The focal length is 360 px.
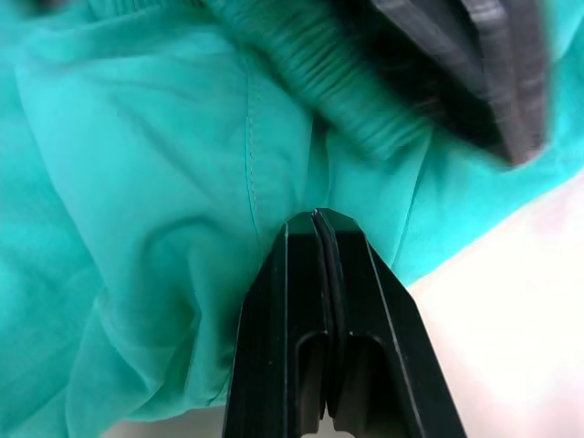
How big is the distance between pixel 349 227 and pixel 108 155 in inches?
2.18

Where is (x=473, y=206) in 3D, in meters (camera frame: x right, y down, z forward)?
(0.051, -0.003, 0.100)

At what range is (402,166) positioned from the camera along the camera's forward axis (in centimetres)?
9.4

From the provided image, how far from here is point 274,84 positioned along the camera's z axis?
3.51 inches

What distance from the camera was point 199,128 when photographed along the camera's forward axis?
8.5 centimetres

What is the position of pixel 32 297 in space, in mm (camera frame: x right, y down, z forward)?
(-62, 20, 85)

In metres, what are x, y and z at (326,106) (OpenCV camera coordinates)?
(0.008, -0.027, 0.087)

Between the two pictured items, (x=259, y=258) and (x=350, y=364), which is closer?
(x=350, y=364)

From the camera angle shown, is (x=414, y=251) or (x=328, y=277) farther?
(x=414, y=251)

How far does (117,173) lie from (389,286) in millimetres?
62

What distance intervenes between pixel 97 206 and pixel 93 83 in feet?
0.100

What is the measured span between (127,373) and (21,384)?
0.026 m

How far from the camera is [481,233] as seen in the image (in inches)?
4.02

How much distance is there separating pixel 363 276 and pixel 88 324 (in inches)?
2.57

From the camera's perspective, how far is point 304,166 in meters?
0.089

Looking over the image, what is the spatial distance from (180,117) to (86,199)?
2.8 centimetres

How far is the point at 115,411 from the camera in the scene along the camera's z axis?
0.259ft

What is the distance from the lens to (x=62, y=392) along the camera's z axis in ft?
0.278

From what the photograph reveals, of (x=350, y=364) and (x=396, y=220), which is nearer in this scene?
(x=350, y=364)

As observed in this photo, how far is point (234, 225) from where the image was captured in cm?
8.2

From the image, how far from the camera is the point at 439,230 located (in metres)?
0.099
